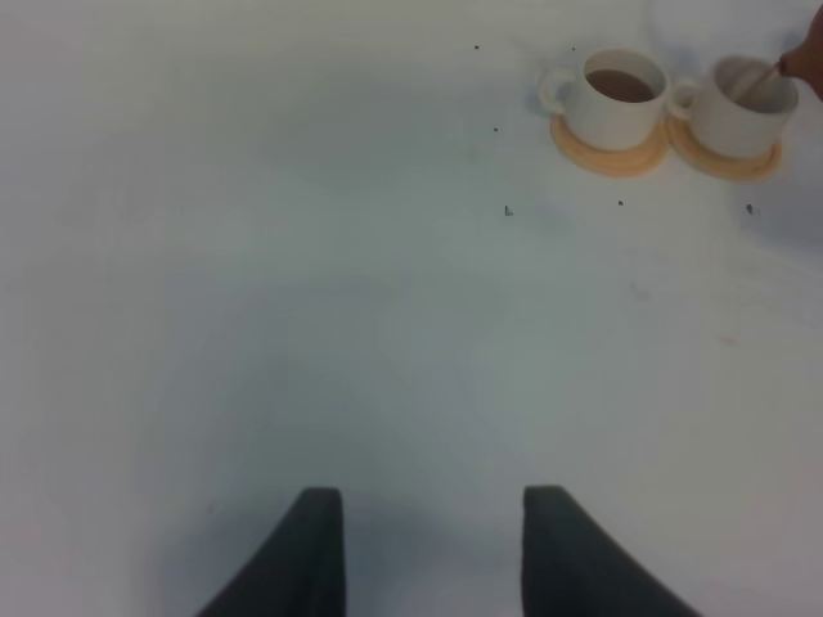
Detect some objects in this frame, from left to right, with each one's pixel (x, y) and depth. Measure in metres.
1. white cup: [599, 121], 0.448 m
2. round wooden coaster: [644, 157], 0.469 m
3. round wooden coaster: [680, 136], 0.477 m
4. white cup: [731, 113], 0.444 m

